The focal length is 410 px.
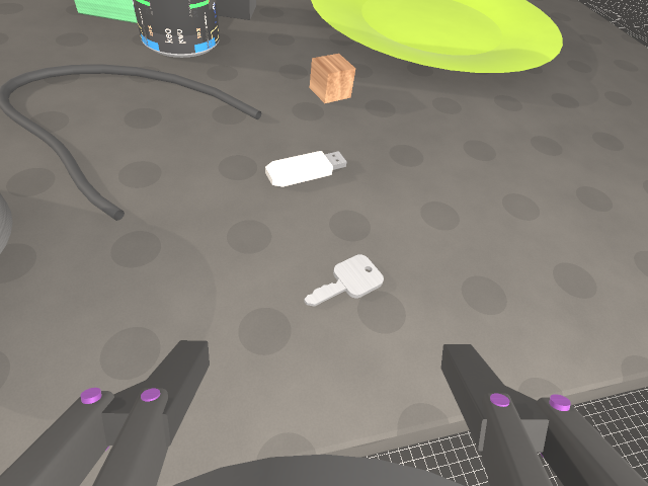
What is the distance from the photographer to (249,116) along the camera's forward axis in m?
0.305

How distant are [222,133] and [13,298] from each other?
0.522 ft

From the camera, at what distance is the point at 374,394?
0.183 meters

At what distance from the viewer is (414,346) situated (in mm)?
200

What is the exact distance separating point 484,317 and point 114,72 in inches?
12.42

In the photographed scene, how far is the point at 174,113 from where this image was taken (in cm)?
29.8

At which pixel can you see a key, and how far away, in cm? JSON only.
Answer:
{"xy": [348, 280], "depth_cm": 21.7}

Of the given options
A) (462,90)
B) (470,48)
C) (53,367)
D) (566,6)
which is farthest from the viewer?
(566,6)

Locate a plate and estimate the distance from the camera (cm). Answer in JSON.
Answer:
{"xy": [450, 31], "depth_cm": 43.3}

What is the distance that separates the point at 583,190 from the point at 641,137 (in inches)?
4.43

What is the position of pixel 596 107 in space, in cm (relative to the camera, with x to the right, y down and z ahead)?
(24.5, -12.2, 37.1)

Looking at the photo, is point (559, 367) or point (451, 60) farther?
point (451, 60)

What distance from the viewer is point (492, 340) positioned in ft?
0.678

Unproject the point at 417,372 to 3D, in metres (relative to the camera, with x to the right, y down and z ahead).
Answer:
(0.043, 0.060, 0.192)

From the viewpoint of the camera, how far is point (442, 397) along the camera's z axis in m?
0.185

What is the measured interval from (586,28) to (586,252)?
0.385m

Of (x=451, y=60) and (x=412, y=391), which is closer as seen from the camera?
(x=412, y=391)

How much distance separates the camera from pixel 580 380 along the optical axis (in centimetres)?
19.8

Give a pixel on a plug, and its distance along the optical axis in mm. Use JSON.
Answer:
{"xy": [304, 167], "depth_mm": 264}

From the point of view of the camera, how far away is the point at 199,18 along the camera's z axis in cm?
33.0

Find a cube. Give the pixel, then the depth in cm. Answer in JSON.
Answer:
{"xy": [331, 78], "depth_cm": 31.3}
